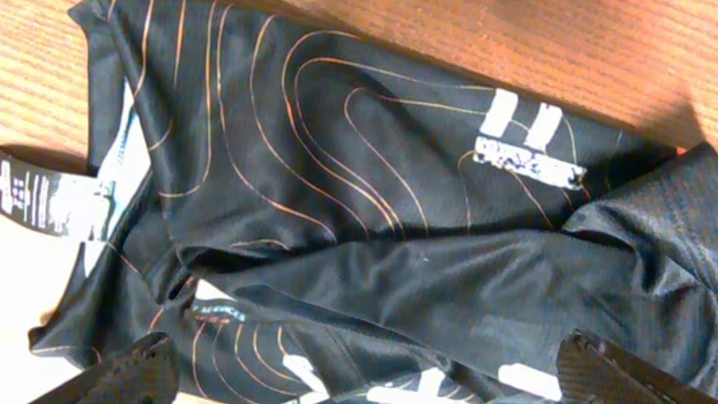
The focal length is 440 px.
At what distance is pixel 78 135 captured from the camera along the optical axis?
0.195 metres

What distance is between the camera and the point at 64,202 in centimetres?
20.2

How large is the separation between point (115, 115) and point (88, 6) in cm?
4.4

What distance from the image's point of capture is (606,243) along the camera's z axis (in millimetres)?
188

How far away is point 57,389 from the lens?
0.068 meters

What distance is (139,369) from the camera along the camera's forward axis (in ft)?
0.263

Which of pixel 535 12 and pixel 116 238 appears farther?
pixel 116 238

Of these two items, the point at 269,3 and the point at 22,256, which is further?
the point at 22,256

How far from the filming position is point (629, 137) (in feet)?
0.607

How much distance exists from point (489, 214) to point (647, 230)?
0.215 ft

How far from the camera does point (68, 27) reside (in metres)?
0.183

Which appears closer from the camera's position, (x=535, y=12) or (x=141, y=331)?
(x=535, y=12)

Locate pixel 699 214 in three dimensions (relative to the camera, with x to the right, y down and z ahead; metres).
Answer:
(0.140, 0.005, 0.175)

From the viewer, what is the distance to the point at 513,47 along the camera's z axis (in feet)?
0.589

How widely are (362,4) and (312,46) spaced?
2.7 cm

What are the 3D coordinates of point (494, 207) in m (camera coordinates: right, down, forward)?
(0.057, 0.002, 0.184)

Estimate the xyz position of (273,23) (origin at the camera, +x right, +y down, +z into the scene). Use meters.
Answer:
(-0.034, -0.070, 0.173)

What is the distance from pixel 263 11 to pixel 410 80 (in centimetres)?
6.6

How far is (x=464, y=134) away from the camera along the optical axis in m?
0.185

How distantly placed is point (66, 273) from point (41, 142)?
63 mm
